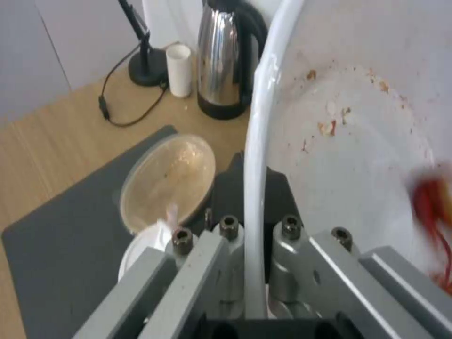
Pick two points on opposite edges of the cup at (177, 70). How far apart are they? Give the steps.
Actual span ≈ 6.8 cm
Opposite edges: (168, 71), (191, 70)
Span in pixels = sqrt((191 - 168)^2 + (71 - 70)^2) = 23 px
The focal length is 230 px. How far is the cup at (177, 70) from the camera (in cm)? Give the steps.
Distance from the camera = focal length * actual span / span in pixels = 230 * 6.8 / 23 = 68.0 cm
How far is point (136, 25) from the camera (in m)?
0.697
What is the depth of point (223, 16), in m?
0.532
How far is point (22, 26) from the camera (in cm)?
89.5
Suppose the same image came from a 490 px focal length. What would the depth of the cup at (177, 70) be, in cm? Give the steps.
Distance from the camera = focal length * actual span / span in pixels = 490 * 6.8 / 23 = 144.9 cm
